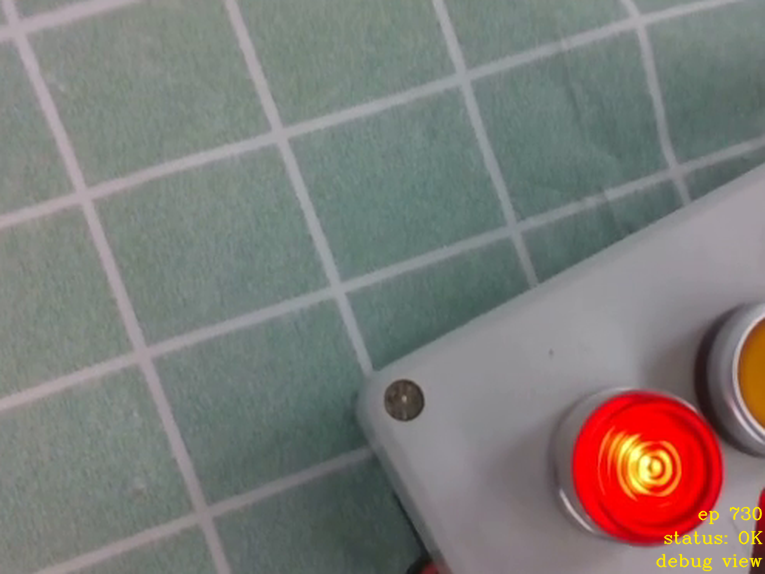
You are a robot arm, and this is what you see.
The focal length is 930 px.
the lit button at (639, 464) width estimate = 2.6cm
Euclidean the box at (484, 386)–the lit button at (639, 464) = 3.1cm
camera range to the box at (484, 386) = 16.4cm
